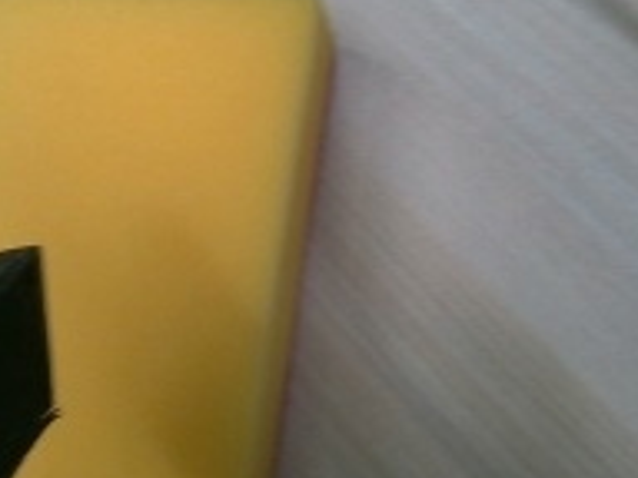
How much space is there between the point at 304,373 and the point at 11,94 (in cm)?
7.7

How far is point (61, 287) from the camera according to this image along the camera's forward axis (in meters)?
0.124

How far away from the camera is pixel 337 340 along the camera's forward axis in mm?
144

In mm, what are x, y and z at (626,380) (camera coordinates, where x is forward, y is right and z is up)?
(136, 57, -26)

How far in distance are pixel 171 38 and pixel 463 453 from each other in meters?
0.094

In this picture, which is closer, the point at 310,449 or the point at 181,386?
the point at 181,386

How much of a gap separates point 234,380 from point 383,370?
0.036 meters

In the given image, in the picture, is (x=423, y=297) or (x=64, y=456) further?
(x=423, y=297)

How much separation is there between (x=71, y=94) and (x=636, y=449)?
0.401 feet

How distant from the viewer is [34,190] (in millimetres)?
128

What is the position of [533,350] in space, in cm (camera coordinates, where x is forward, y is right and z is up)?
(13.9, 4.1, -2.1)

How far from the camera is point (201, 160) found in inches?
4.91

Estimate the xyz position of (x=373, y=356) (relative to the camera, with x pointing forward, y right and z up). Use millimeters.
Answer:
(142, 11, -23)

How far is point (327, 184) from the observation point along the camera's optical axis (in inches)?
5.88

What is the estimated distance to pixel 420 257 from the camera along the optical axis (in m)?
0.144

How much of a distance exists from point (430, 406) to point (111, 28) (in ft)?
0.305

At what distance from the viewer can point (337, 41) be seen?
154 millimetres

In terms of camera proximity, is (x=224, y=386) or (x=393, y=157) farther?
(x=393, y=157)

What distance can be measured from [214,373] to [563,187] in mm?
77

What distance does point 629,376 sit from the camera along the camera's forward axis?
13.6 cm

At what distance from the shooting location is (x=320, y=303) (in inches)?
5.71
